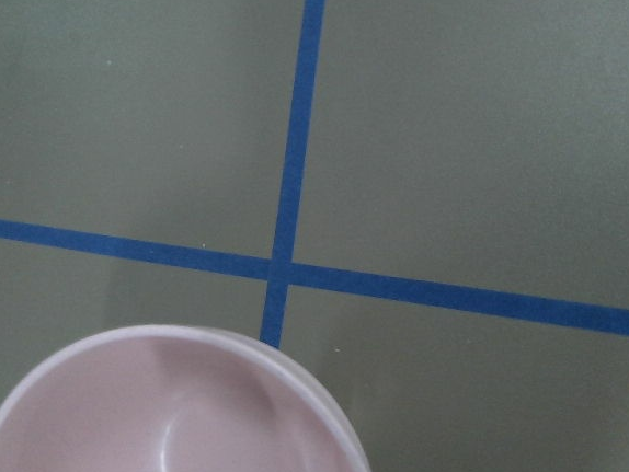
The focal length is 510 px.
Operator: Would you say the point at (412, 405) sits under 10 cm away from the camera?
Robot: no
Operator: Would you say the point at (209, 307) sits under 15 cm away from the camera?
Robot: no
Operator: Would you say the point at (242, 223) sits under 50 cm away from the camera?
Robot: yes
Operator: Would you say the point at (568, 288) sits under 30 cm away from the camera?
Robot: yes
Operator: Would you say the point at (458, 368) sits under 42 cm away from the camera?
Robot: yes
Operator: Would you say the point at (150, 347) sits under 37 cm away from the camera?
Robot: yes
